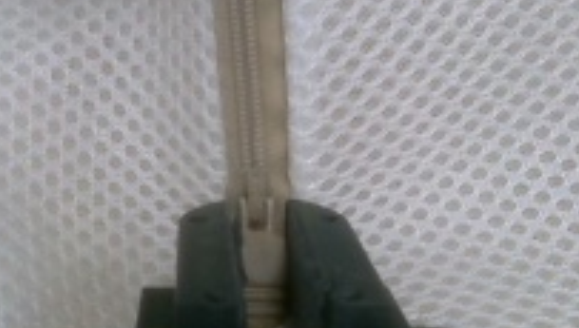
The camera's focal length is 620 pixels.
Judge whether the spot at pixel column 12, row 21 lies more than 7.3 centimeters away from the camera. Yes
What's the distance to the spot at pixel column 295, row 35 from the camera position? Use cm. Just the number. 10.9
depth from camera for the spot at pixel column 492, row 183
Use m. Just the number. 0.136
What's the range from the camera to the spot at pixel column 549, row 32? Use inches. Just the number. 5.8
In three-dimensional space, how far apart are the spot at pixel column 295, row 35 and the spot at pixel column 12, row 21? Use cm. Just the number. 7.1
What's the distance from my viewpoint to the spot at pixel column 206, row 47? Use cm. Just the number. 11.7
